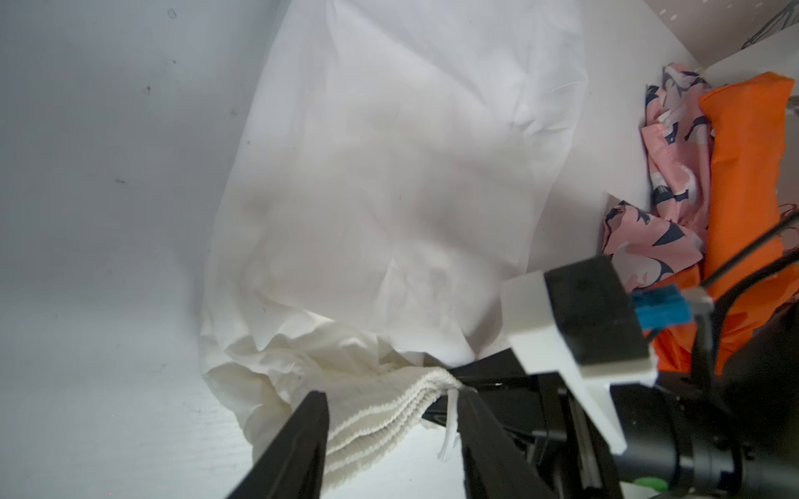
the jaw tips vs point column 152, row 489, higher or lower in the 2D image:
higher
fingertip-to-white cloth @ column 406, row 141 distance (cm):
18.3
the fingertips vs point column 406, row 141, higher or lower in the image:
lower
